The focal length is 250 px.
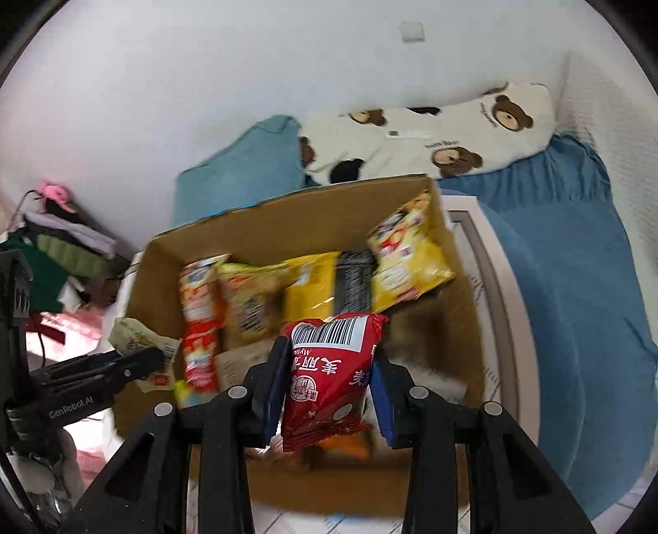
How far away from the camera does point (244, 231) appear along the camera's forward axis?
0.26 meters

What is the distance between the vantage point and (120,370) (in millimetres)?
110

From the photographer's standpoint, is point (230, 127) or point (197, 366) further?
point (230, 127)

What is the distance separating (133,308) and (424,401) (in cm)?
31.0

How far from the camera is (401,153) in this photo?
747mm

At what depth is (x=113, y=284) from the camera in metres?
1.62

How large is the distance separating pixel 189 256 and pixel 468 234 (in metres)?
0.36

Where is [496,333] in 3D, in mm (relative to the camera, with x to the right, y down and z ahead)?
(170, 56, 211)

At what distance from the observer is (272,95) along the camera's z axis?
0.76m

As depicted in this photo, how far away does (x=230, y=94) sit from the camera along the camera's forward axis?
0.74m

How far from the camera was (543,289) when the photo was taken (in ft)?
0.72

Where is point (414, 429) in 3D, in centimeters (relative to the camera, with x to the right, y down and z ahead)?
(2.7, 4.7, 6.5)

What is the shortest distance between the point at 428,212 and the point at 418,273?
57mm

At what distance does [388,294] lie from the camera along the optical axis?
8.28 inches

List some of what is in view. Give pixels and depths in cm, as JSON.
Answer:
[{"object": "red snack packet", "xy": [329, 374], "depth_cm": 9.7}, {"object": "cream bear-print pillow", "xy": [432, 131], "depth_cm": 71.5}]

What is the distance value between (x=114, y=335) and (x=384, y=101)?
102.7 cm

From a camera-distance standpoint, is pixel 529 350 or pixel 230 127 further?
pixel 230 127

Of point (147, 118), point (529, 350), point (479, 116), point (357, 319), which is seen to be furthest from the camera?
point (147, 118)
